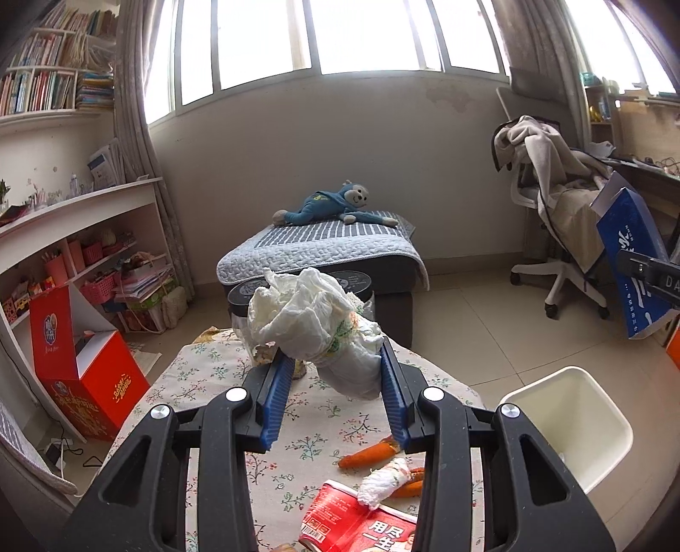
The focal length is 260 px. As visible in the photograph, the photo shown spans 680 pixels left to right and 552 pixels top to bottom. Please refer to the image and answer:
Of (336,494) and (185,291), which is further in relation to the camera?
(185,291)

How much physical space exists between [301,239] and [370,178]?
1.883 ft

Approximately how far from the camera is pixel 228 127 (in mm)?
1045

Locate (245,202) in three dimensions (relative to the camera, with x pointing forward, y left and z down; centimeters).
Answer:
(120.3, 44.1, -38.9)

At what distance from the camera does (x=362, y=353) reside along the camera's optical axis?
103 mm

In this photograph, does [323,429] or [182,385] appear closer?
[323,429]

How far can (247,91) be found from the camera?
3.185 ft

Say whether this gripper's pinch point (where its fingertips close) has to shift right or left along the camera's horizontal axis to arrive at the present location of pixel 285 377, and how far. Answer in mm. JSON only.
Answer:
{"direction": "left", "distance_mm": 19}

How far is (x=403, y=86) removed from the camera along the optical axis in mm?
948

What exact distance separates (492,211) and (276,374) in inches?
56.52

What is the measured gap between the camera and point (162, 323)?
1114 mm

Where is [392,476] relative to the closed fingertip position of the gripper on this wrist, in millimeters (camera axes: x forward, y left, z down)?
(82, -60, 169)

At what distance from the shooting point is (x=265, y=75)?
3.189ft

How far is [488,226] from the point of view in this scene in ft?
3.958

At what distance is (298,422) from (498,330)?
820 mm

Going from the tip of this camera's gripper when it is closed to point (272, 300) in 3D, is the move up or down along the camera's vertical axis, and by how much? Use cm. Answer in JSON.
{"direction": "up", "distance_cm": 2.6}

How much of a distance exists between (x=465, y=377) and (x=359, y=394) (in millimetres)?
726

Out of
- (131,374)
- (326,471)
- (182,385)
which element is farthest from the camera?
(131,374)

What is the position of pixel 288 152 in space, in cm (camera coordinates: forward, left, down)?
(110.3, 21.6, -59.9)

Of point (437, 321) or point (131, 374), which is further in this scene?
point (437, 321)

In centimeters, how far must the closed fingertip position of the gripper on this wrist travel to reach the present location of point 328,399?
29.0

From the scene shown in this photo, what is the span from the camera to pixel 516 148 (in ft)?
2.629

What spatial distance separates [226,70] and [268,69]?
0.233 metres

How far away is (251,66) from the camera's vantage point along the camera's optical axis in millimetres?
944

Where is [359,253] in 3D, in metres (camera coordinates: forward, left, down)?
(0.648, -0.062, -0.068)

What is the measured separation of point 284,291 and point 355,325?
0.035 metres

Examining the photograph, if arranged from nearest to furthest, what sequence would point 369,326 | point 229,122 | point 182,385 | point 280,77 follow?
point 369,326 → point 182,385 → point 280,77 → point 229,122
